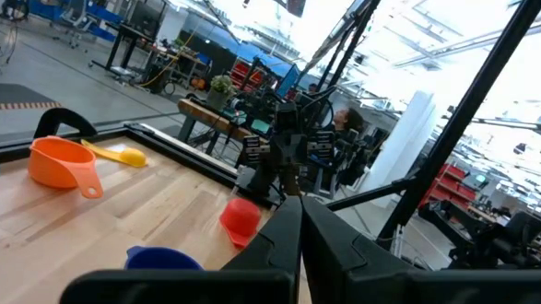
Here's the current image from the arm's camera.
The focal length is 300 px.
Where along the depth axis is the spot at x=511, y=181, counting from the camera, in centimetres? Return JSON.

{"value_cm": 453.0}

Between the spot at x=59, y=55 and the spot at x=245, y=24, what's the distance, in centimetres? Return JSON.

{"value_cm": 304.9}

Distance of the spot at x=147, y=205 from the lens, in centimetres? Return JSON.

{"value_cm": 50.8}

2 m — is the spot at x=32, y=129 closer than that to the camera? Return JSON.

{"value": false}

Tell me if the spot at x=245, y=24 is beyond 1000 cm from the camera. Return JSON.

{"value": false}

